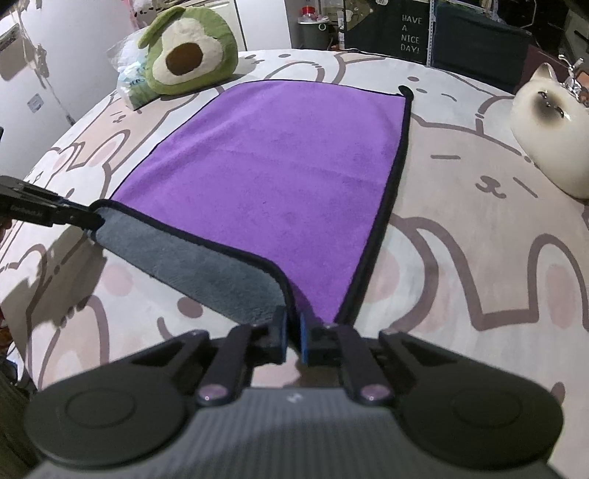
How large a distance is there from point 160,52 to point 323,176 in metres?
0.399

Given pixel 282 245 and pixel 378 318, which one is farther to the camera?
pixel 282 245

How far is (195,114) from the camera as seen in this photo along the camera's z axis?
0.341 metres

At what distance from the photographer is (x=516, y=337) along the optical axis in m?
0.140

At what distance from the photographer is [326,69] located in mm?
384

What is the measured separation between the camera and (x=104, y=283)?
21.0cm

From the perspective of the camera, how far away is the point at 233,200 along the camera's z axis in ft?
0.765

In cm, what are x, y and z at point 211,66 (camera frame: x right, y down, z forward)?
(-13.8, -30.8, 37.0)

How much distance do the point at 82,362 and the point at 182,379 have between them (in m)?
0.195

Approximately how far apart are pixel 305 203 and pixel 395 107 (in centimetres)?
19.3

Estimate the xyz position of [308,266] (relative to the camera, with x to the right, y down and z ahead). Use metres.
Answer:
(0.010, 0.011, 0.191)

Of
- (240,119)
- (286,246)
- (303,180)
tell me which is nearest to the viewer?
(286,246)

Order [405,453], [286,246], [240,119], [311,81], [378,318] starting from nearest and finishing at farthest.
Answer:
[405,453] → [378,318] → [286,246] → [240,119] → [311,81]

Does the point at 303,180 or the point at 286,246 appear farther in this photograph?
the point at 303,180

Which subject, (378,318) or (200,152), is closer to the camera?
(378,318)

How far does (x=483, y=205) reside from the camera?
20.3cm

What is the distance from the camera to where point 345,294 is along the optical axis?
0.177m

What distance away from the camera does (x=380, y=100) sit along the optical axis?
0.990ft

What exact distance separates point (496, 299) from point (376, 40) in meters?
2.051

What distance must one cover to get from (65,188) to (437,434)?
0.507 meters

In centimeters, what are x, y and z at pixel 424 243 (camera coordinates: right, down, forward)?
(9.9, -0.5, 19.3)

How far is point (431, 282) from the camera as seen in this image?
0.175 m

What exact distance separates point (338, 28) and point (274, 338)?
7.571ft
